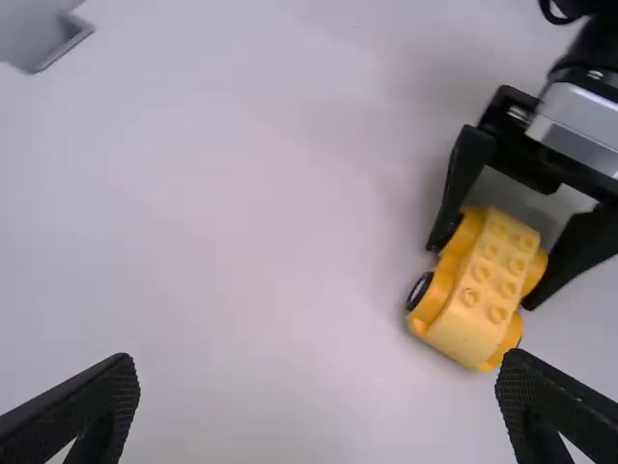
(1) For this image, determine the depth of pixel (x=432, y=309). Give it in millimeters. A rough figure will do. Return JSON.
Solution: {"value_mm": 206}
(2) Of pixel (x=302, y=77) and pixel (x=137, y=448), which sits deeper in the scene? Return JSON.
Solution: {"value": "pixel (x=302, y=77)"}
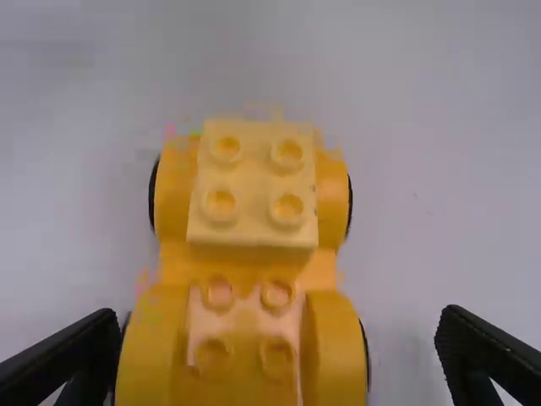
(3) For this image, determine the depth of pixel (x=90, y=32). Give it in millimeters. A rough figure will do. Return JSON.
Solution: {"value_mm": 156}
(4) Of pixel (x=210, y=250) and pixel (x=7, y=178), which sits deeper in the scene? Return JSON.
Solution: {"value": "pixel (x=7, y=178)"}
